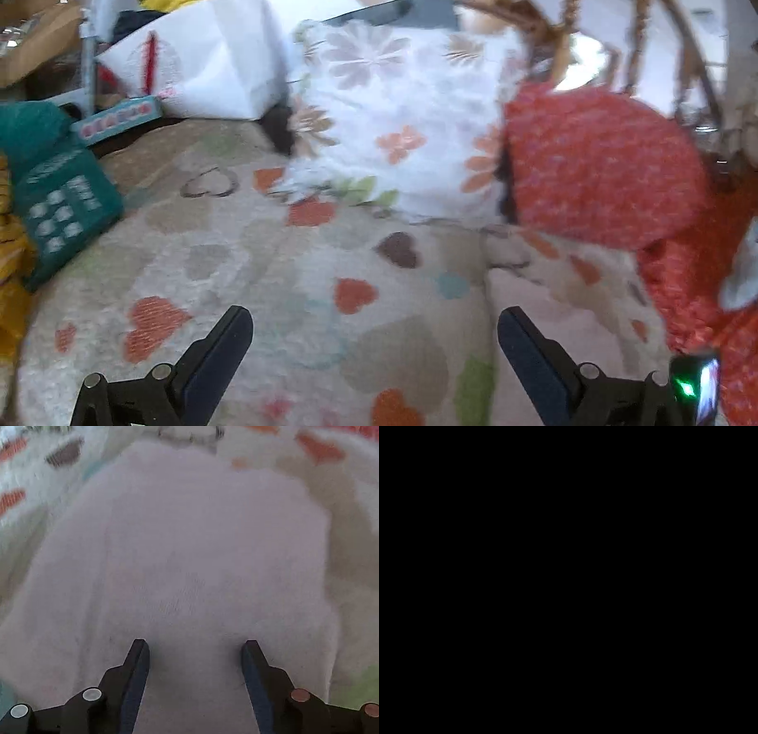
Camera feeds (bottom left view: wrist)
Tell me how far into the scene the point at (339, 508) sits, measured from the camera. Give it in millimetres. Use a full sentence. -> The z-distance from the camera to the point at (339, 508) is 252 millimetres.
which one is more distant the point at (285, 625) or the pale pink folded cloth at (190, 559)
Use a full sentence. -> Seen from the camera, of the point at (285, 625) and the pale pink folded cloth at (190, 559) the further one is the pale pink folded cloth at (190, 559).
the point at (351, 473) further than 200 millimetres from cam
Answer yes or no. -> yes
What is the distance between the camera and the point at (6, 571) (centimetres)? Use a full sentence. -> The z-distance from the camera to the point at (6, 571) is 21.0 centimetres.
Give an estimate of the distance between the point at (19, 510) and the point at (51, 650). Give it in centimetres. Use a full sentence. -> The distance from the point at (19, 510) to the point at (51, 650) is 23.7 centimetres.
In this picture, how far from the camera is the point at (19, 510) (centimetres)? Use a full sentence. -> Along the camera's viewing axis, the point at (19, 510) is 26.6 centimetres out.
